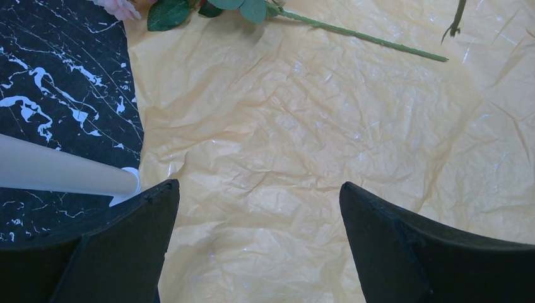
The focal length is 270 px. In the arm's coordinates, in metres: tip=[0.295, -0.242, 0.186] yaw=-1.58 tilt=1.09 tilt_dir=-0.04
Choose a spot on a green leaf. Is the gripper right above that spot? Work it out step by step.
Green leaf: pixel (253, 16)
Going straight down, the gripper lands at: (252, 199)
Error right in the picture ≈ -0.002 m
Error up in the picture ≈ 0.210 m
Picture right, in the arm's axes = (cos(yaw), sin(yaw)) = (cos(-1.58), sin(-1.58)) = (-0.009, -1.000)
Picture up, in the arm's axes = (-sin(yaw), cos(yaw)) = (1.000, -0.009)
Move = error right × picture right + error up × picture up = -0.002 × (-0.009, -1.000) + 0.210 × (1.000, -0.009) = (0.210, 0.000) m
New position = tip + move = (0.295, -0.242) + (0.210, 0.000) = (0.505, -0.242) m
Length of the move = √(0.210² + 0.000²) = 0.210 m
Lined up (within 0.02 m)? 0.210 ≥ 0.02, so no
